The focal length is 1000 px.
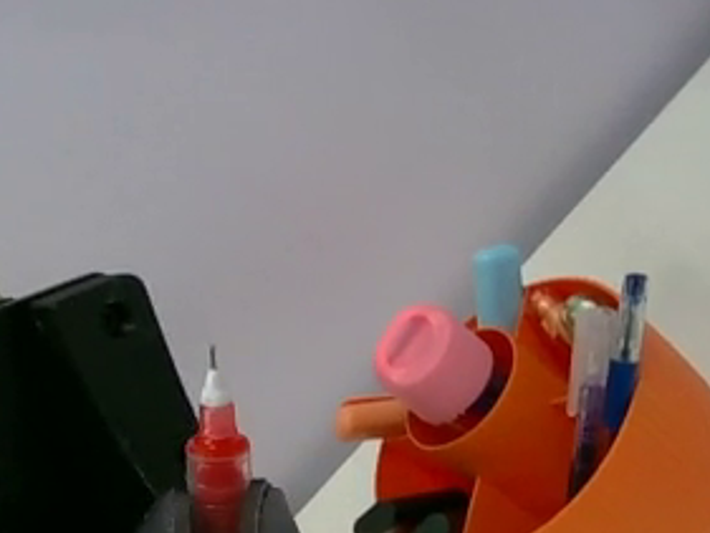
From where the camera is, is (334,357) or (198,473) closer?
(198,473)

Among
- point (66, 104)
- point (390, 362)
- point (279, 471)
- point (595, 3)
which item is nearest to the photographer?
point (390, 362)

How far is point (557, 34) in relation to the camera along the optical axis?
66.3cm

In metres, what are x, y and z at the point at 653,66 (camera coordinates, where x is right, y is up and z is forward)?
(0.192, 0.128, 0.688)

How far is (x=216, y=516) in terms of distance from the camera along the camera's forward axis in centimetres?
12.7

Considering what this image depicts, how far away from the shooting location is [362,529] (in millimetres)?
422

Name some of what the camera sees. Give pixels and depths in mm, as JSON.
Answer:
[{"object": "orange-red pot", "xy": [597, 491], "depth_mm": 381}, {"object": "pink-capped tube", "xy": [433, 367], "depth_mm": 408}, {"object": "pale blue cap", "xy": [499, 284], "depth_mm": 477}]

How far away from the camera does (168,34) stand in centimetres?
59.7

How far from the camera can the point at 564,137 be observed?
0.686 meters

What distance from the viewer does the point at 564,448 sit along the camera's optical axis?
419mm

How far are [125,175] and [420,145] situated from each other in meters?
0.189

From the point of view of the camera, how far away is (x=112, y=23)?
58.7 cm

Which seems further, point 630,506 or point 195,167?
point 195,167

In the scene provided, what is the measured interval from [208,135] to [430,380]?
27.6cm

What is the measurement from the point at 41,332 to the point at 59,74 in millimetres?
428

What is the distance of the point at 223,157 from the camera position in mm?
629

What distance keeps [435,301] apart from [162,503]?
57.5cm

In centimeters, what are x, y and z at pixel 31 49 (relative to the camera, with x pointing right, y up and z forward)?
(-18.7, 12.5, 57.8)
